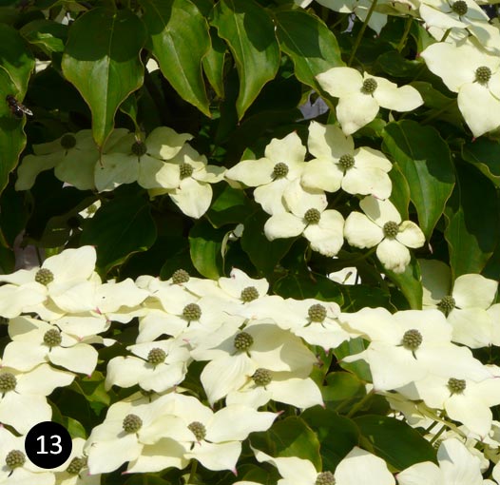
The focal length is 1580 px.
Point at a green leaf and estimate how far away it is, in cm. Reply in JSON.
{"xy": [105, 63], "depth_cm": 112.1}
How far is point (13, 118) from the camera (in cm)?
112.5
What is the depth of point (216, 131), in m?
1.295
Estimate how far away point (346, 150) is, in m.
1.183
